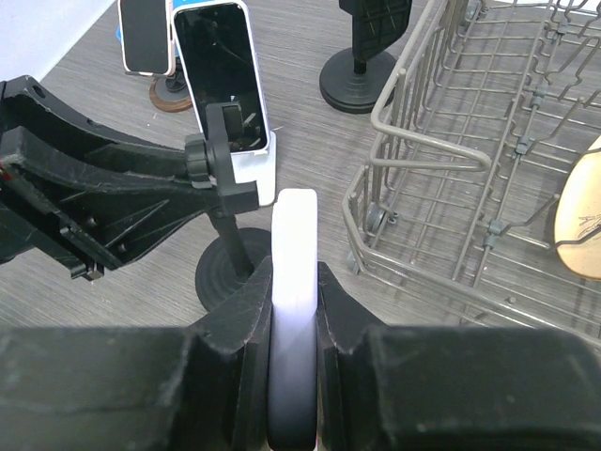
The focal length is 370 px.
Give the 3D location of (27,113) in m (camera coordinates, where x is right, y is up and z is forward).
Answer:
(-0.149, 0.061, 0.198)

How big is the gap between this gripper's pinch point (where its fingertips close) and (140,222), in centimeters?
12.6

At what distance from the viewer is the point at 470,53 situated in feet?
1.62

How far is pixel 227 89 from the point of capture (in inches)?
14.87

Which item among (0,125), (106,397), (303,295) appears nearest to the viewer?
(106,397)

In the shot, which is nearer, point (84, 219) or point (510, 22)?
point (84, 219)

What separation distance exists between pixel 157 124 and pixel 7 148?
1.275 ft

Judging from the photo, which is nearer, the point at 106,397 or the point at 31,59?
the point at 106,397

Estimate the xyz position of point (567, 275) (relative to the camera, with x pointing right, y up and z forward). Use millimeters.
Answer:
(266, -51, 364)

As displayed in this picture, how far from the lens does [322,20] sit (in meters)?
0.57

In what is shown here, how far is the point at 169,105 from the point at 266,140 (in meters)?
0.21

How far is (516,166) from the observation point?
421 mm

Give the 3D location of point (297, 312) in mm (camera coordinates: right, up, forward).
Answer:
(-1, -22, 94)

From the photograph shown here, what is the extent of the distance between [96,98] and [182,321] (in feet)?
1.30

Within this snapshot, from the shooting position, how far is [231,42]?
35.3cm

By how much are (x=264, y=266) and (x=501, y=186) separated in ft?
1.23

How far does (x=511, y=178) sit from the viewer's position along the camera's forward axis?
40.7 centimetres

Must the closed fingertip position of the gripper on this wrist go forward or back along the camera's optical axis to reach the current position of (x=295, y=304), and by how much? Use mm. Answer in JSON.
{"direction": "back", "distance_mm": 55}

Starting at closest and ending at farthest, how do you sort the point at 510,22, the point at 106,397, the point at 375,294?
the point at 106,397 < the point at 375,294 < the point at 510,22

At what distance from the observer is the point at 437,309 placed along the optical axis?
37.0 cm

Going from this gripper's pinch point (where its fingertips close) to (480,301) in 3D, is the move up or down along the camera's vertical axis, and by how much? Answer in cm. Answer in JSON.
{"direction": "down", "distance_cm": 2.9}

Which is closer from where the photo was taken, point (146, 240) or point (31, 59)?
point (146, 240)

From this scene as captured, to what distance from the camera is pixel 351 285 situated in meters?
0.39

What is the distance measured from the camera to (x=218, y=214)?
26.3 centimetres

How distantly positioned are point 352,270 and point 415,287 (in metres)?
0.07

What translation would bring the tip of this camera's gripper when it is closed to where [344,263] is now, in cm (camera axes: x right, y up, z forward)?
(4.9, -2.4, 25.5)

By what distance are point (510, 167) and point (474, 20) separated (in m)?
0.23
